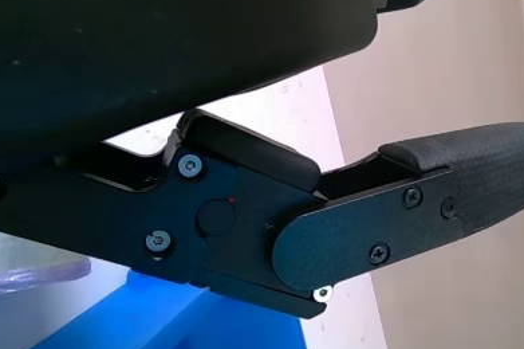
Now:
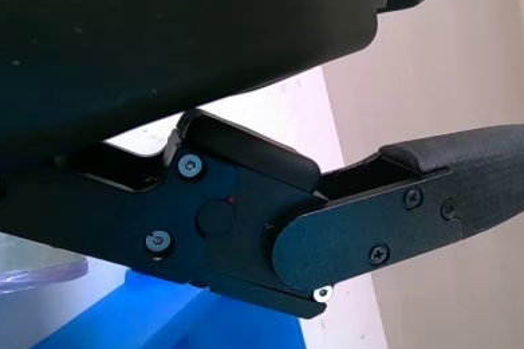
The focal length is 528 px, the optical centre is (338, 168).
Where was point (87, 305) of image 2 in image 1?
[89, 304]
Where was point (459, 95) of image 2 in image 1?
[460, 98]
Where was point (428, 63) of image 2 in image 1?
[429, 65]
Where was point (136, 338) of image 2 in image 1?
[138, 338]
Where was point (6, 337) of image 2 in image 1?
[7, 336]
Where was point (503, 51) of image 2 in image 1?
[504, 54]
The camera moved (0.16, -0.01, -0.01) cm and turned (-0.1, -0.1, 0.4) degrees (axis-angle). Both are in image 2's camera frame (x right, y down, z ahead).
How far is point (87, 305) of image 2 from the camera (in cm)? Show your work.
In image 1: (89, 304)
Lens distortion: small
Without the rotation = (89, 304) rotated by (0.1, 0.1, -0.4) degrees = (91, 305)
Shift in x = 91 - 87 = 4 px, too small to triangulate
Depth by eye ≈ 25.1 cm
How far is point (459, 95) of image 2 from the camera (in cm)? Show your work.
In image 1: (460, 98)
Lens distortion: small
Without the rotation = (460, 98) rotated by (0.1, 0.1, -0.4) degrees = (461, 96)
Shift in x = 461 - 459 = 2 px, too small to triangulate
Depth by eye ≈ 60.3 cm
